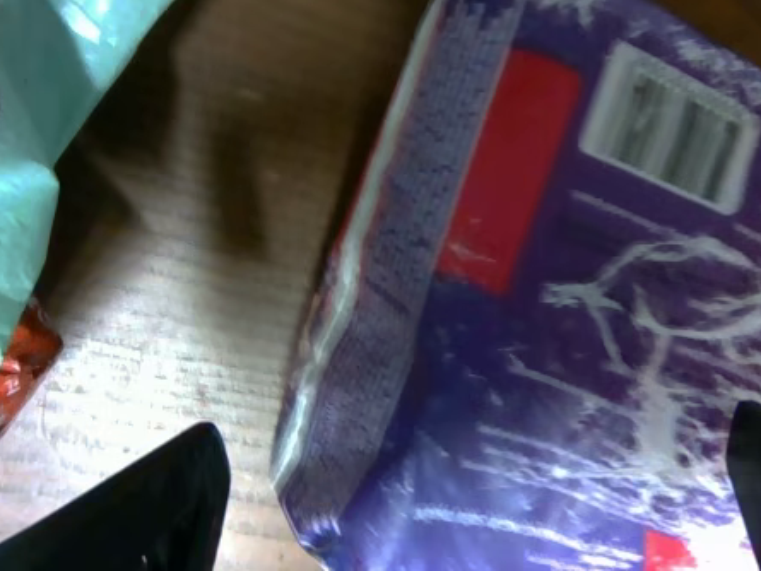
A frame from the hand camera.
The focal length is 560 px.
With respect to the gripper tips, the lateral displacement of the packet at (645, 248) is 3.1 centimeters right.
The camera sees the packet at (645, 248) at a depth of 9.4 centimeters.
In my own camera frame, to point at the packet at (645, 248) I have to go up.
